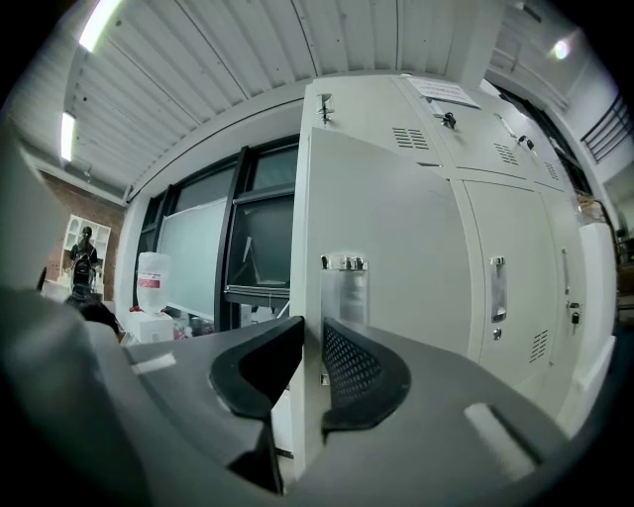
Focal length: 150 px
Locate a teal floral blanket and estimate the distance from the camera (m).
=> teal floral blanket not found
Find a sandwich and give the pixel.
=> not in frame
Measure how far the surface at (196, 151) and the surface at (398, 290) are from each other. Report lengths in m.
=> about 2.297 m
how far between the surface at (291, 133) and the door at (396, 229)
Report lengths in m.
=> about 1.644 m
